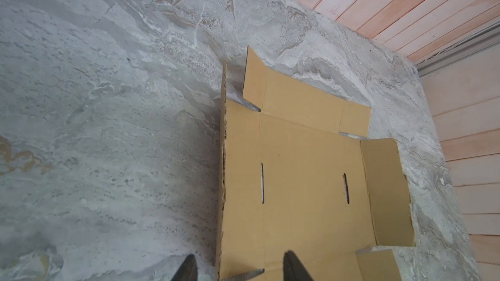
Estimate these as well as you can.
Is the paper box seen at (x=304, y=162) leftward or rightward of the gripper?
right
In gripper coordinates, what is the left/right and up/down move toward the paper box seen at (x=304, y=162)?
0.078 meters to the right / 0.041 meters down
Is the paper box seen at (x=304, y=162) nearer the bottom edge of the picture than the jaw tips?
no
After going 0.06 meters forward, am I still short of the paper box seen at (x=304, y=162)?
yes
